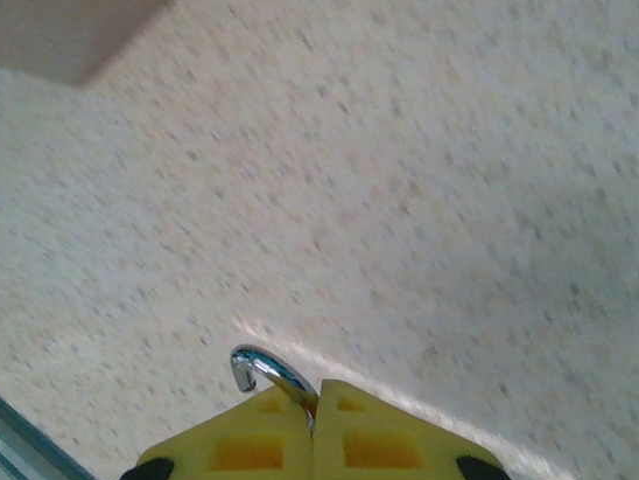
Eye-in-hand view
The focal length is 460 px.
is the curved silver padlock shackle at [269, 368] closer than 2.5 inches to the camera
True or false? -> false
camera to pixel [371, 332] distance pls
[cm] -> about 17.6 centimeters
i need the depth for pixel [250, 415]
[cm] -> about 7.7 centimeters
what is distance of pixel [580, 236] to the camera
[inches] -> about 5.7 inches
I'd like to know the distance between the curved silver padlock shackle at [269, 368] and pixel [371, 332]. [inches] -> about 3.7 inches
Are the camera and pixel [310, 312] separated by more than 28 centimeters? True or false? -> false
